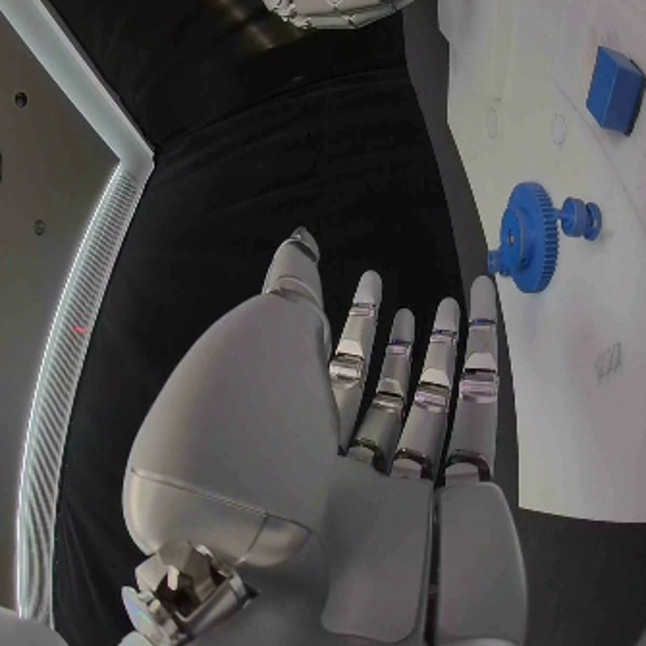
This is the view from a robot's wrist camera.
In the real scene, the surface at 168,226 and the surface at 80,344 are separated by 66 centimetres, point to point.
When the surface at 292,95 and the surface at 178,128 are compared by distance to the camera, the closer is the surface at 292,95.
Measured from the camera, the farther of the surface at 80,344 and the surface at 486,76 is the surface at 80,344.
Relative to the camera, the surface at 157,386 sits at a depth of 74 centimetres.
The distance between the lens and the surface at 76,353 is 86 centimetres.
